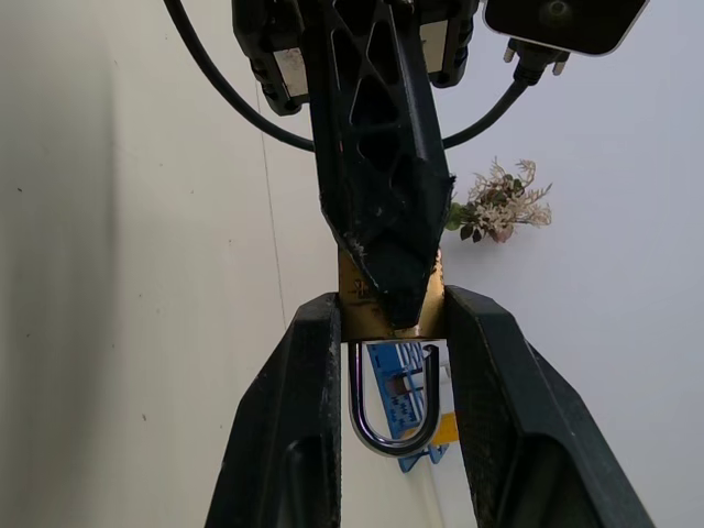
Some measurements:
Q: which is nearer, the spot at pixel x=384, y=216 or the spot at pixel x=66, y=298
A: spot at pixel x=384, y=216
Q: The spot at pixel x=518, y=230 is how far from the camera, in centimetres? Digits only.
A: 78.1
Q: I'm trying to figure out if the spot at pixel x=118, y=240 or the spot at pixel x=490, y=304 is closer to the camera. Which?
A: spot at pixel x=490, y=304
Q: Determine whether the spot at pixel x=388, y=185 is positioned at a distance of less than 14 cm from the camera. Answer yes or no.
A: yes
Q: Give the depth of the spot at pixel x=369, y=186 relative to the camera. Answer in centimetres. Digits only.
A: 8.5
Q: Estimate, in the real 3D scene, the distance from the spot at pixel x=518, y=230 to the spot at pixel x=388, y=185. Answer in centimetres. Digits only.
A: 76.1
